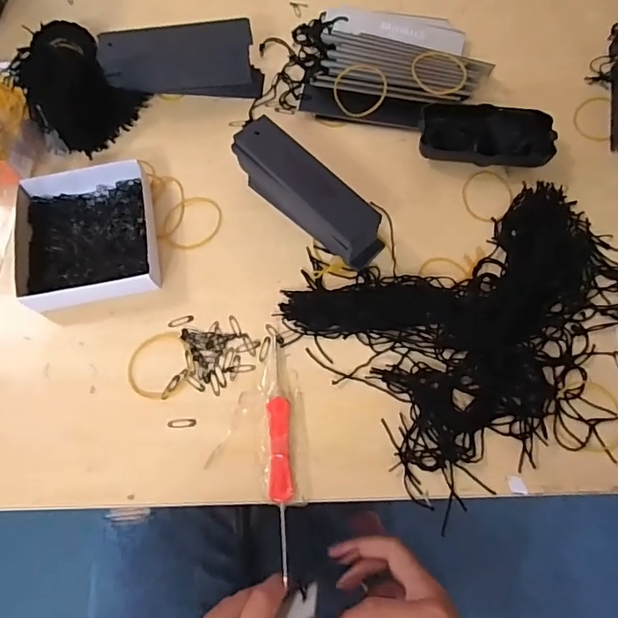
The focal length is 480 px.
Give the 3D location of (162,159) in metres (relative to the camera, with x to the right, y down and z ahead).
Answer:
(-0.129, -0.132, 0.419)

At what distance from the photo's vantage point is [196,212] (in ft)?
1.311

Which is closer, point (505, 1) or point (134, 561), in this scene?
point (134, 561)

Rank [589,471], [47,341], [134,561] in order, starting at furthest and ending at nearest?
[134,561] > [47,341] > [589,471]

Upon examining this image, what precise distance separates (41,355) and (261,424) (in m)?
0.168

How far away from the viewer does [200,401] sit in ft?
1.145

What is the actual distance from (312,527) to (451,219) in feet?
1.049

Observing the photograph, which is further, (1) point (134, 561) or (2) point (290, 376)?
(1) point (134, 561)

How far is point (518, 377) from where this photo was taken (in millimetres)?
346

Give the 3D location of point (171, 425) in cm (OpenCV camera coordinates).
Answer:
(-9.5, 7.9, 34.3)

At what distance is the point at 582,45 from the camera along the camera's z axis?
0.457m

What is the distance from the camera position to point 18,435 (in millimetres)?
343

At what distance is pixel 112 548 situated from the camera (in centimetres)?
41.8

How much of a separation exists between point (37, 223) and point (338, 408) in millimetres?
281

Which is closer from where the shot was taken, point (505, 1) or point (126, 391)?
point (126, 391)

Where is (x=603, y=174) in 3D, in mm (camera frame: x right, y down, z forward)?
(256, -117, 409)

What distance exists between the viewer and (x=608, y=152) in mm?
417

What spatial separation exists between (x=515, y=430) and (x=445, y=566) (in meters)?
0.697

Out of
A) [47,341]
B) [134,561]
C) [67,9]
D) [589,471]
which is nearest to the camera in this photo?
[589,471]

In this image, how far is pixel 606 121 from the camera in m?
0.427

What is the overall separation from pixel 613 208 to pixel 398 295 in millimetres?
205

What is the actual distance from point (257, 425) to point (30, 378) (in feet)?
0.547

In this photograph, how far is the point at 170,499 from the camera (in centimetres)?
32.9
